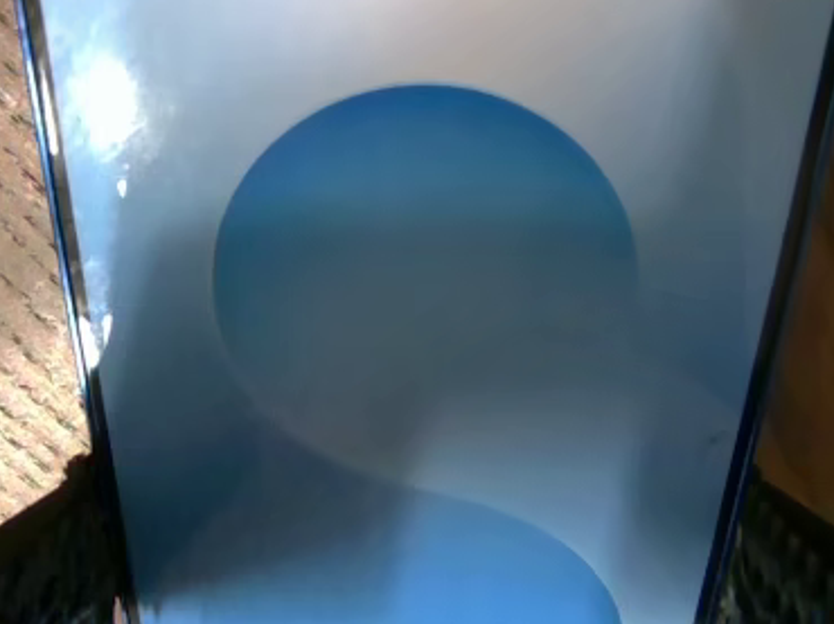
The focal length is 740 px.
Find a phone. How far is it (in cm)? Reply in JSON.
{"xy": [438, 79], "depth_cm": 6.8}
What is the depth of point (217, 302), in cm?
7.5
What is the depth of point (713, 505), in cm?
8.6
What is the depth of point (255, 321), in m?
0.076
